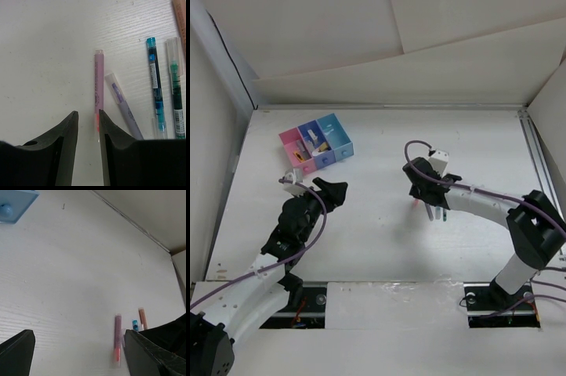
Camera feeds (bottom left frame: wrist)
Q: What's the camera depth reading for the pens @ (117, 340)? Report lengths in centimetres. Format: JSON
A: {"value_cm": 43.7}
Q: Left/right offset of the pens @ (117, 340) with respect to the end effector? Report lengths in centimetres. Format: JSON Positive means right.
A: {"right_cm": 7.0}
